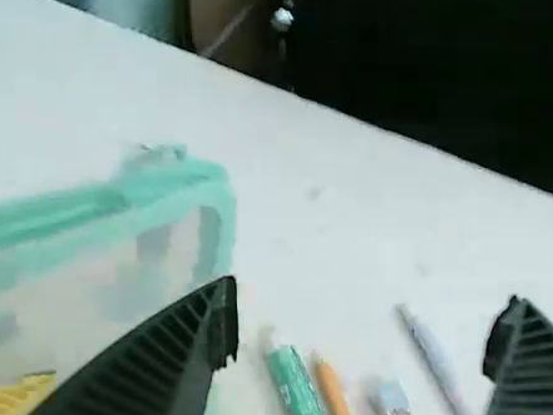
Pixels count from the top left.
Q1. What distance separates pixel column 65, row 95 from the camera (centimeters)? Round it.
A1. about 50 centimeters

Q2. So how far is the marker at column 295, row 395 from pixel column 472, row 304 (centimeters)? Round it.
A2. about 16 centimeters

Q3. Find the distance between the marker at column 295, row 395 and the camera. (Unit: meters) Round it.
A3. about 0.35 meters

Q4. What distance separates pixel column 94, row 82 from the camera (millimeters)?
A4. about 514 millimeters

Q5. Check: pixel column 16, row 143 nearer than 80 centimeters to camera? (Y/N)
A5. Y

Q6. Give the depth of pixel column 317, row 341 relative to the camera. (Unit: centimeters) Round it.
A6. about 38 centimeters

